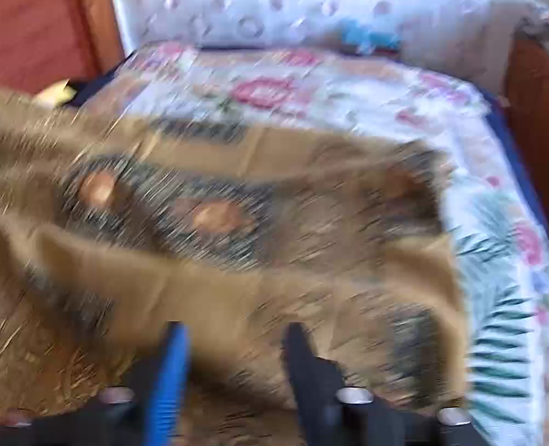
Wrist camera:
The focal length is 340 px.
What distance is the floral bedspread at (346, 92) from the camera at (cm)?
107.9 centimeters
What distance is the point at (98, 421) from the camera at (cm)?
5.8 centimeters
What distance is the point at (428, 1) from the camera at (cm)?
139.8 centimeters
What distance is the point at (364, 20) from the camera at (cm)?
159.0 centimeters
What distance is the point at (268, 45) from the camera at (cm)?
181.1 centimeters
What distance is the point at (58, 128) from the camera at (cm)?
37.6 centimeters
